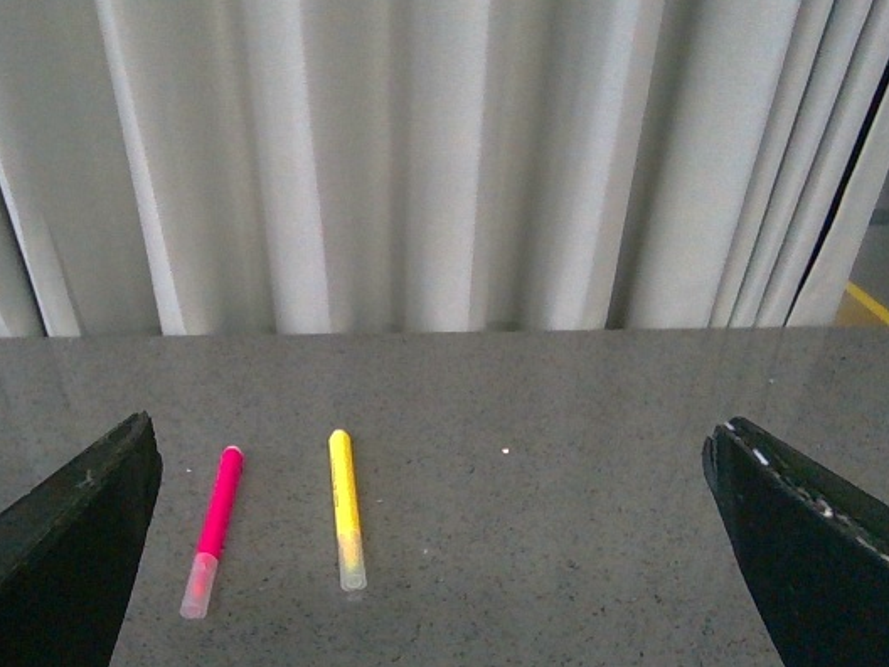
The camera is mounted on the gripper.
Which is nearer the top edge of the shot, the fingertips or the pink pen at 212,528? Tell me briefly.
The fingertips are nearer the top of the shot than the pink pen at 212,528.
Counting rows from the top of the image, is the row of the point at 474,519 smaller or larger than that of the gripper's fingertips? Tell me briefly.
The row number is larger for the point at 474,519.
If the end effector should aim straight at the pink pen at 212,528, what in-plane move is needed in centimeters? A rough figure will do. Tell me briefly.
It needs 11 centimeters left and 29 centimeters down.
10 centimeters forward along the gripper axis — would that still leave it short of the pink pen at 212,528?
Yes.
